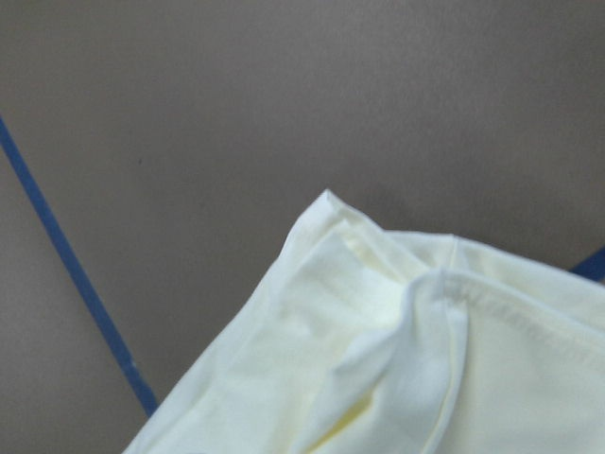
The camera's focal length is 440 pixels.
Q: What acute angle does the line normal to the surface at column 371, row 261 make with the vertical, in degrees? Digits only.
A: 5
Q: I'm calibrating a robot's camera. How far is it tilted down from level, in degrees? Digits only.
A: 70
